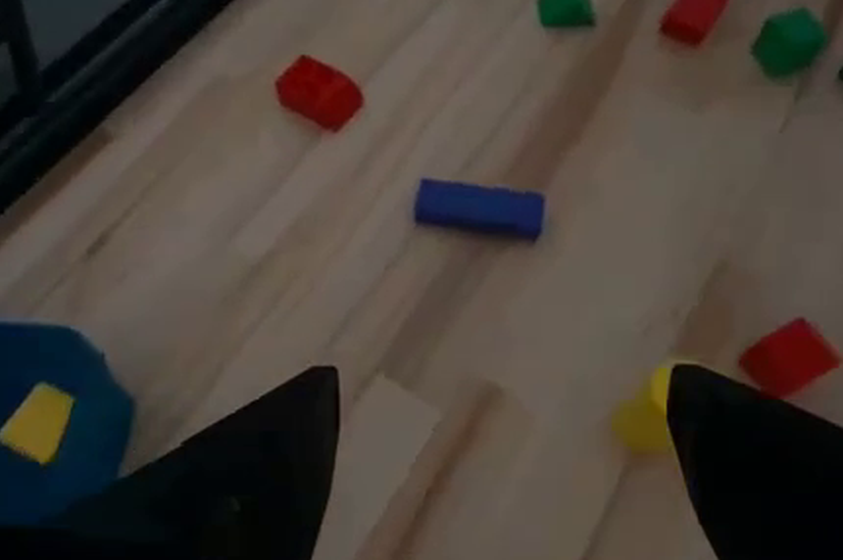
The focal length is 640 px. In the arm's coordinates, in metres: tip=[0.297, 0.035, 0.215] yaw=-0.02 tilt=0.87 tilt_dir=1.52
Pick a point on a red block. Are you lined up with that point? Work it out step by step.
Red block: at (789, 359)
Where the gripper would land if lowered vertically: (453, 558)
Gap right in the picture ≈ 0.166 m
Gap up in the picture ≈ 0.089 m
Picture right, in the arm's axes = (cos(yaw), sin(yaw)) = (cos(-0.02), sin(-0.02)) = (1.000, -0.020)
Picture up, in the arm's axes = (-sin(yaw), cos(yaw)) = (0.020, 1.000)
Move = gap right × picture right + gap up × picture up = 0.166 × (1.000, -0.020) + 0.089 × (0.020, 1.000) = (0.168, 0.086) m
Target = tip + move = (0.297, 0.035) + (0.168, 0.086) = (0.465, 0.121) m
Distance to move = √(0.168² + 0.086²) = 0.189 m
Lined up (within 0.02 m)? 0.189 ≥ 0.02, so no
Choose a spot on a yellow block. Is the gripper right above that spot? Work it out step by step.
Yellow block: at (30, 435)
Where the gripper would land if lowered vertically: (453, 558)
Gap right in the picture ≈ -0.187 m
Gap up in the picture ≈ 0.042 m
Picture right, in the arm's axes = (cos(yaw), sin(yaw)) = (cos(-0.02), sin(-0.02)) = (1.000, -0.020)
Picture up, in the arm's axes = (-sin(yaw), cos(yaw)) = (0.020, 1.000)
Move = gap right × picture right + gap up × picture up = -0.187 × (1.000, -0.020) + 0.042 × (0.020, 1.000) = (-0.186, 0.046) m
Target = tip + move = (0.297, 0.035) + (-0.186, 0.046) = (0.111, 0.081) m
Distance to move = √((-0.186)² + 0.046²) = 0.192 m
Lined up (within 0.02 m)? 0.192 ≥ 0.02, so no
